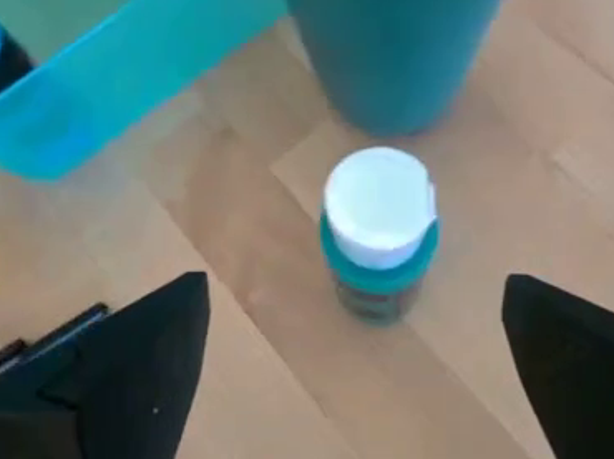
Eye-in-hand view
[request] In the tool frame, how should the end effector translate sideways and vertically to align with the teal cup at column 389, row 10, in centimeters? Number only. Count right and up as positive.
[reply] (+1.0, +5.4)
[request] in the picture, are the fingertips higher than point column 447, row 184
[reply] no
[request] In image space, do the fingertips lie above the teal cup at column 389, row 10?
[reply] no
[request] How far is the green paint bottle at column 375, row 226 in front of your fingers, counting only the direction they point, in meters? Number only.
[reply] 0.023
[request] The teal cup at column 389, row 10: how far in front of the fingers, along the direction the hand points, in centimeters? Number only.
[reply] 5.9
